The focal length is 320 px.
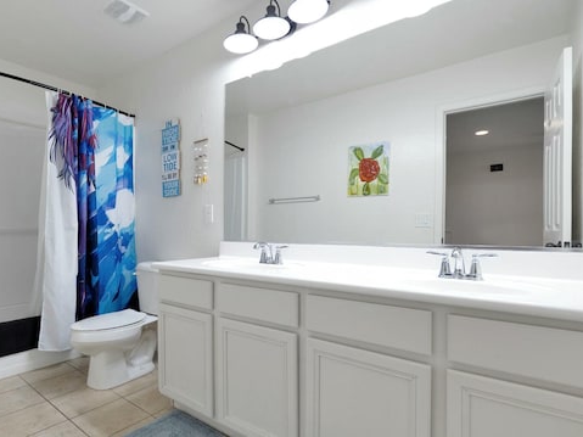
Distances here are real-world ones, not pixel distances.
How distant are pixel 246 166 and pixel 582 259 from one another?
1.63 m

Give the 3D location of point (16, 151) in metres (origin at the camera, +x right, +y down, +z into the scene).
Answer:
(-2.44, -0.59, 2.60)

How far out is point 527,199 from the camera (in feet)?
4.43

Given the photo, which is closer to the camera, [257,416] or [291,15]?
[257,416]

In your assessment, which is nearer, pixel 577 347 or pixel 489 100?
pixel 577 347

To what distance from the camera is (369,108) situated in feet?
5.46

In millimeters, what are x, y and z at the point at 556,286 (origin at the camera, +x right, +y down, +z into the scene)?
(875, 227, 1171)

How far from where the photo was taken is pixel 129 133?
8.56ft

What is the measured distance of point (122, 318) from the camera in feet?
6.64

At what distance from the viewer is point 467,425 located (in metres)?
0.95

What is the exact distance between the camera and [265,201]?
2.01 m

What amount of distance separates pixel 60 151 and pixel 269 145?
1.48 meters

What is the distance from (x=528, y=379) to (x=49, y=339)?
2.55m

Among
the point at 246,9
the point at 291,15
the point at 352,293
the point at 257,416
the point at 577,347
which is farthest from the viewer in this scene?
the point at 246,9

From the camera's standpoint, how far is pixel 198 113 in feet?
7.44

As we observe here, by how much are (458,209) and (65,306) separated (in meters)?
2.45

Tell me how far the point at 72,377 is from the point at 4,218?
157cm

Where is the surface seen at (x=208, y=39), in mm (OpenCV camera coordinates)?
(-593, -1265, 2217)

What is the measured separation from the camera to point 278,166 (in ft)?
6.41

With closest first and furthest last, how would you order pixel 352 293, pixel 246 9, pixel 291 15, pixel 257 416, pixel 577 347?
pixel 577 347 < pixel 352 293 < pixel 257 416 < pixel 291 15 < pixel 246 9

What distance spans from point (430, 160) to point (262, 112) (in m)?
1.03

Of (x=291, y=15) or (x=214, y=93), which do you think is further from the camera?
(x=214, y=93)

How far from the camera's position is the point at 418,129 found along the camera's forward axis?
5.07ft
